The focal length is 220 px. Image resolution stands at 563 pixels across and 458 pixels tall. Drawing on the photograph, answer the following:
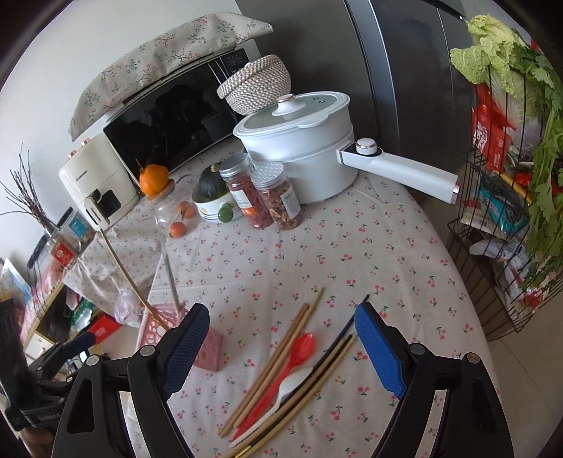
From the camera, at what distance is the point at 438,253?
0.270 m

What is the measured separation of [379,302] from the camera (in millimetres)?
267

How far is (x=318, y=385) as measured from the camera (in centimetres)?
22.1

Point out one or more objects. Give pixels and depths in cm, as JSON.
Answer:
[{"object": "holder", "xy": [208, 346], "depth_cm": 27.4}, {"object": "loose utensils", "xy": [284, 385], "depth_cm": 22.4}]

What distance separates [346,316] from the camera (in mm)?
273

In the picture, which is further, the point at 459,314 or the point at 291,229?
the point at 291,229

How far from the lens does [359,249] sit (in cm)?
33.1

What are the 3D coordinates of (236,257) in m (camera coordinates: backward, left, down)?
(-0.409, 0.089, 0.017)

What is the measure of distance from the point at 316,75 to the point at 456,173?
0.755 metres

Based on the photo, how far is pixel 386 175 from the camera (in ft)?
0.973

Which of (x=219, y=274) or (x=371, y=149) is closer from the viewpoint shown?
(x=371, y=149)

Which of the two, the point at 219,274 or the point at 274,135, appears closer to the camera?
the point at 274,135

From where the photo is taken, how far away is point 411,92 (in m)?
0.374

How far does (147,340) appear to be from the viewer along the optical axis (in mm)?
238

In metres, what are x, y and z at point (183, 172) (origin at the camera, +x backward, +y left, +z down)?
(-0.588, 0.308, -0.234)

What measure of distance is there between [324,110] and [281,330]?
0.343m

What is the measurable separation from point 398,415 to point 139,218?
2.501ft

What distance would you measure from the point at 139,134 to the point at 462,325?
0.768 meters
